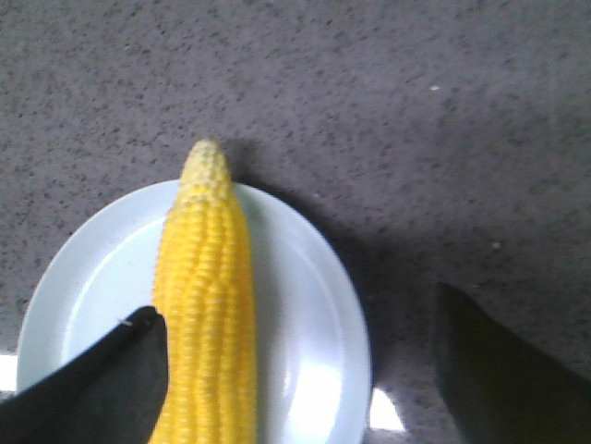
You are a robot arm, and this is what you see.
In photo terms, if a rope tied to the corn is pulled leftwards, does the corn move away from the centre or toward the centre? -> Away from the centre.
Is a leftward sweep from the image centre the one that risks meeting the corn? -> Yes.
